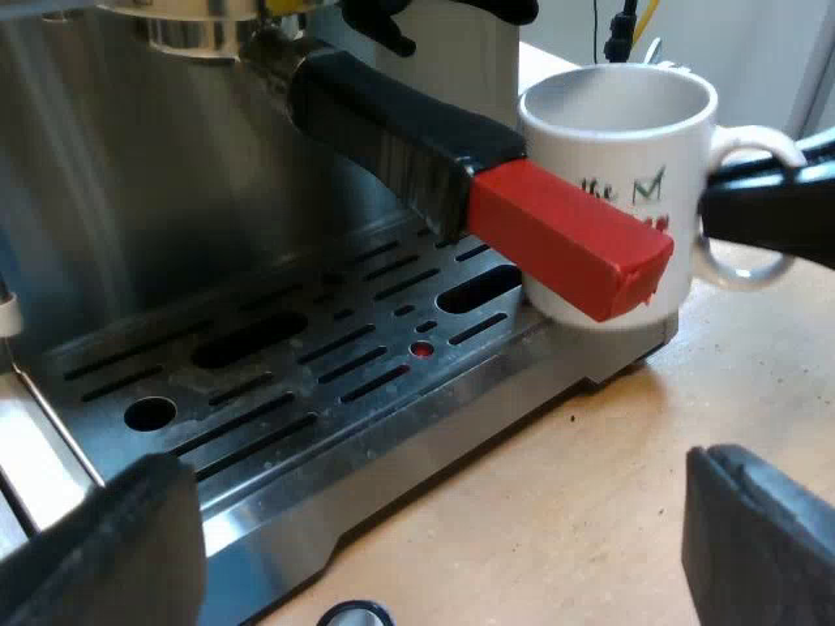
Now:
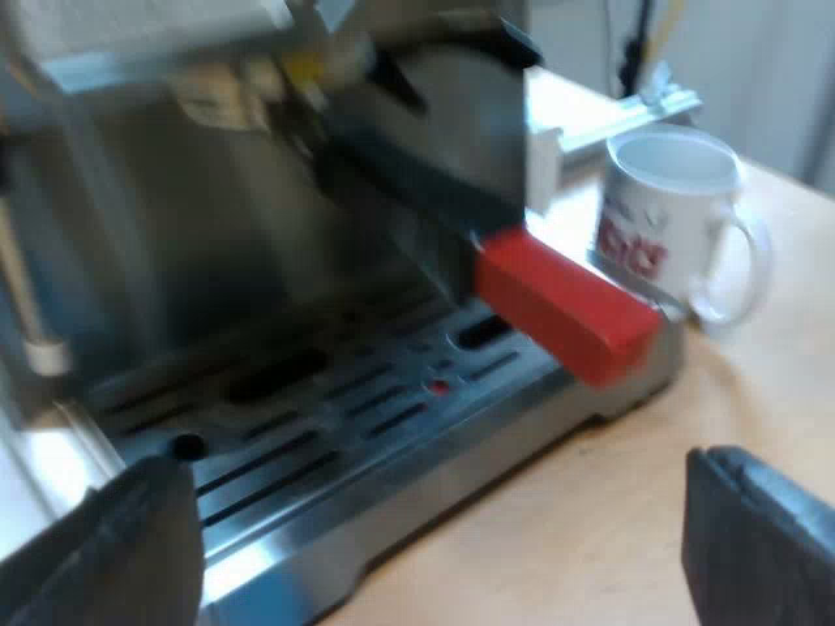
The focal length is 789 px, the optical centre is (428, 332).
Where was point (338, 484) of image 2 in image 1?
[316, 450]
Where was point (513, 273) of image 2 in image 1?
[511, 204]
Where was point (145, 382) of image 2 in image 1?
[107, 345]
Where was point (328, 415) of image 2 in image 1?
[305, 378]
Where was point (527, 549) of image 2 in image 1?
[514, 518]
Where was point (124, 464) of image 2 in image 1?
[85, 430]
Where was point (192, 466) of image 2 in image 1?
[159, 431]
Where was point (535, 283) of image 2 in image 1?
[536, 215]
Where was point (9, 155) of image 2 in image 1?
out of view
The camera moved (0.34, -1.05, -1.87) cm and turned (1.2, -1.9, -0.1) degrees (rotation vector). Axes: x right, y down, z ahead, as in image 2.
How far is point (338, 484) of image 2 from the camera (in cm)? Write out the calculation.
In image 1: (316, 450)
Lens distortion: small
With the camera's turn undone = (316, 450) rotated by (-1.2, 1.9, 0.1) degrees = (342, 466)
Parallax in y = 466 - 484 = -18 px
Pixels from centre = 466 - 332 = 134 px
Depth = (focal length * move down - pixels from centre * move ahead) / parallax = (789 * (-1.05) - 134 * (-1.87)) / (-18) = (-828.45 - (-250.58)) / (-18) = -577.87 / (-18) = 32.1 cm
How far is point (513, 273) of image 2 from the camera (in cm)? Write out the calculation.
In image 1: (511, 204)
Lens distortion: small
With the camera's turn undone = (511, 204) rotated by (-1.2, 1.9, 0.1) degrees = (537, 221)
Parallax in y = 221 - 273 = -52 px
Pixels from centre = 221 - 332 = -111 px
Depth = (focal length * move down - pixels from centre * move ahead) / parallax = (789 * (-1.05) - (-111) * (-1.87)) / (-52) = (-828.45 - 207.57) / (-52) = -1036.02 / (-52) = 19.9 cm
